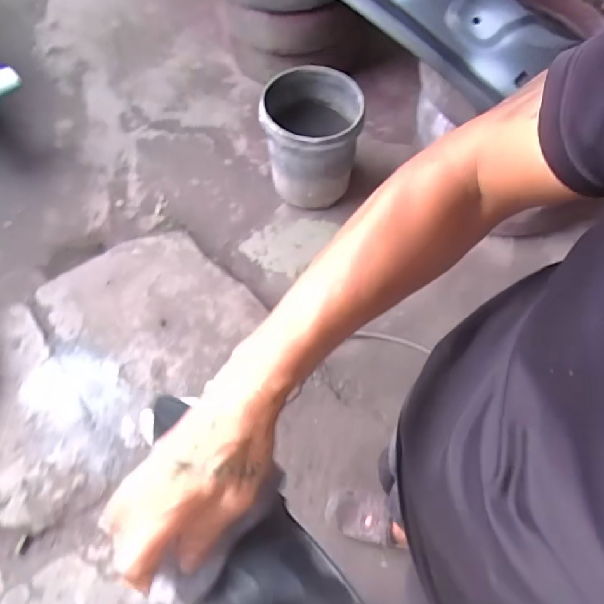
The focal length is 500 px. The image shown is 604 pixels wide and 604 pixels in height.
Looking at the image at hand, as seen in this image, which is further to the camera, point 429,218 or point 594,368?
point 429,218

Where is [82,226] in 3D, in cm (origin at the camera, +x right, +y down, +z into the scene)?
(-70.8, -25.0, 167.3)

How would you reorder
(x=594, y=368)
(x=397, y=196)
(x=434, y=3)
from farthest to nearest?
(x=434, y=3) > (x=397, y=196) > (x=594, y=368)

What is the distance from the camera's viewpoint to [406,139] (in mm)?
1817

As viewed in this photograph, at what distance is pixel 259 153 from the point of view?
1.76m

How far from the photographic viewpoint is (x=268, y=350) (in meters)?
0.40

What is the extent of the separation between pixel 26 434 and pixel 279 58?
1400 mm

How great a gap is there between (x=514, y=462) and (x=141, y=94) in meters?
1.99

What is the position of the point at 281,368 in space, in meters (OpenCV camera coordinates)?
(-0.014, 0.047, 0.364)

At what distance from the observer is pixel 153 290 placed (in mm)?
1476

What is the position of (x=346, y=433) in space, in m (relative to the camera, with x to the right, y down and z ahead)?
(0.120, 0.340, 1.346)

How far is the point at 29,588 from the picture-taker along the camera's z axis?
118.2 cm

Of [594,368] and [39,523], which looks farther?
[39,523]

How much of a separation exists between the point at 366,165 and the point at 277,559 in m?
1.48

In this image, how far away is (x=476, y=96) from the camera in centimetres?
118.9

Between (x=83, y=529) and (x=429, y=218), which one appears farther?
(x=83, y=529)

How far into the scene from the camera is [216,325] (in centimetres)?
144.4

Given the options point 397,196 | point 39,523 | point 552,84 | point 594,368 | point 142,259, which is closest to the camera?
point 594,368

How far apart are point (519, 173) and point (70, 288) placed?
4.814 feet

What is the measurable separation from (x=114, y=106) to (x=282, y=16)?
76.0cm

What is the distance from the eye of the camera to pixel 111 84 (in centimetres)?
190.6

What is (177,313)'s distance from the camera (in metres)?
1.47

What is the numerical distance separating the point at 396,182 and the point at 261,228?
4.276ft
